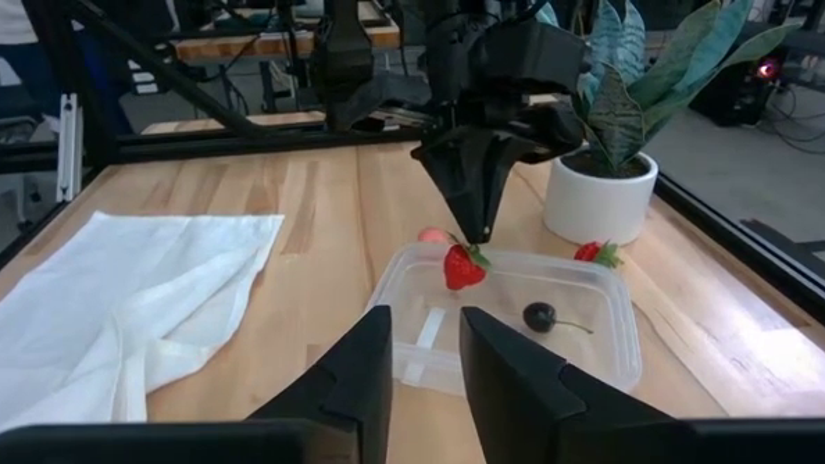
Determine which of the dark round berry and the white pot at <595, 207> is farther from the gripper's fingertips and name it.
The white pot.
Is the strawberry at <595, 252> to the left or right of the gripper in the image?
Right.
